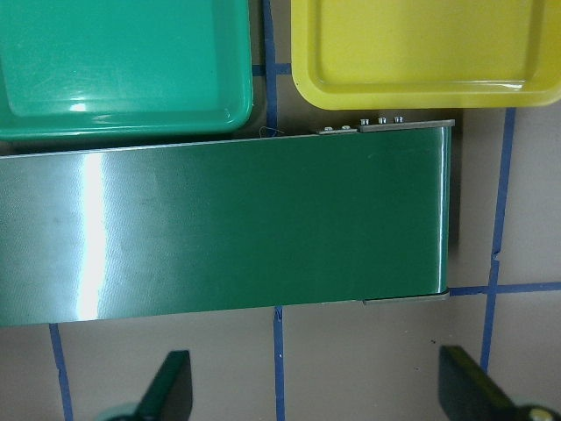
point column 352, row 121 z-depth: 399 millimeters
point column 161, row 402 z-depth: 112 millimeters
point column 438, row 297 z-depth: 373 millimeters
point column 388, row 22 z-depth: 377 millimeters
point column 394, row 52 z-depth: 383 millimeters
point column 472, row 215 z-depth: 428 millimeters
